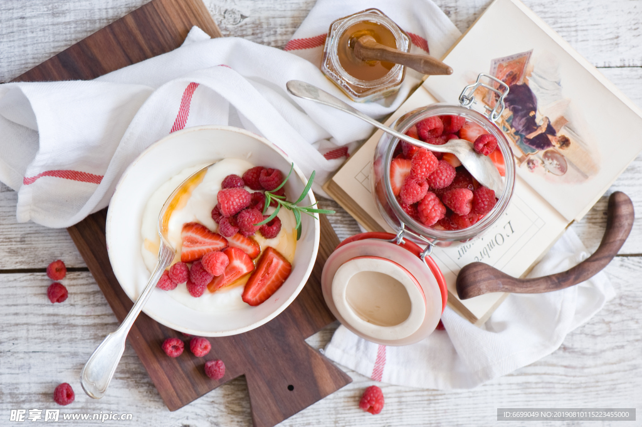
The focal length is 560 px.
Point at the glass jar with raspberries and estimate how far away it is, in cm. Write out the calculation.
Pixel: (439, 176)
Edges: (397, 230), (493, 111)
Apparent span = √((493 − 397)² + (230 − 111)²) = 153 px
Physical span ≈ 12.4 cm
Depth = focal length × physical span / apparent span = 560 × 12.4 / 153 = 45.4 cm
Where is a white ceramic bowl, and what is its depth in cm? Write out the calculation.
Pixel: (160, 174)
Edges: (175, 133), (229, 334)
Apparent span = √((229 − 175)² + (334 − 133)²) = 208 px
Physical span ≈ 16.3 cm
Depth = focal length × physical span / apparent span = 560 × 16.3 / 208 = 43.9 cm
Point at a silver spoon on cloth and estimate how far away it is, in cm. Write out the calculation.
Pixel: (116, 339)
Edges: (89, 397), (209, 163)
Apparent span = √((209 − 89)² + (397 − 163)²) = 263 px
Physical span ≈ 19.7 cm
Depth = focal length × physical span / apparent span = 560 × 19.7 / 263 = 41.9 cm
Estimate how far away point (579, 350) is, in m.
0.567
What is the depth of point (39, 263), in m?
0.532
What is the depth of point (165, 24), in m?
0.508
